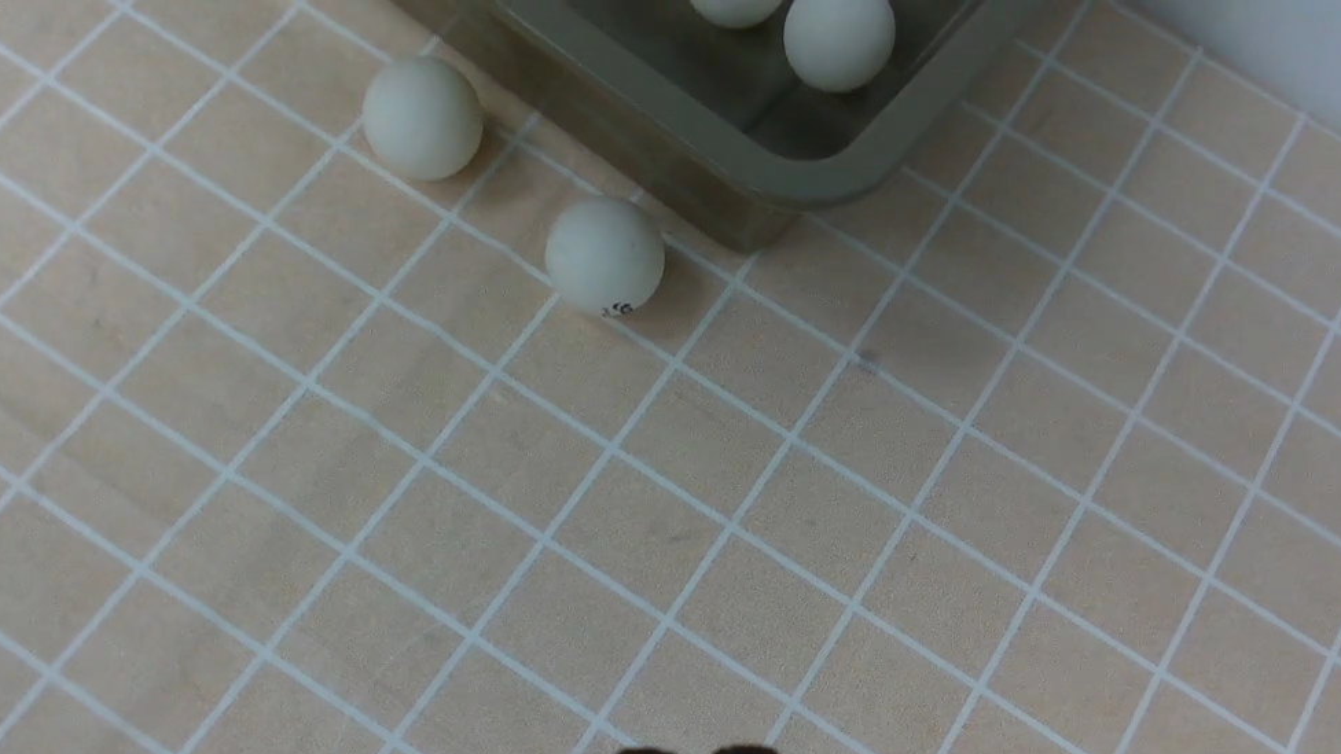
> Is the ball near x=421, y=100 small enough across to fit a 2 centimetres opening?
No
